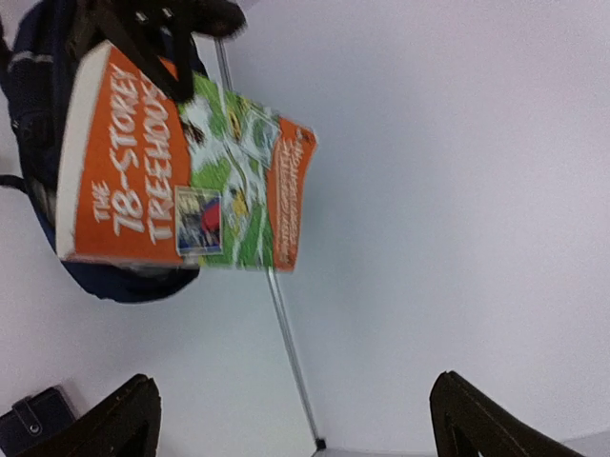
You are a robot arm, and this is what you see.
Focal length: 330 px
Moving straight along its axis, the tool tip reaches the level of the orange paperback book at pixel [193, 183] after 0.128 m.
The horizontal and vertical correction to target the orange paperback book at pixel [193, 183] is 0.067 m left and 0.026 m up.
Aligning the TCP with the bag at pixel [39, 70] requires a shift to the left.
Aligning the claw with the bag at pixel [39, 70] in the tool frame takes 0.296 m left and 0.132 m up.
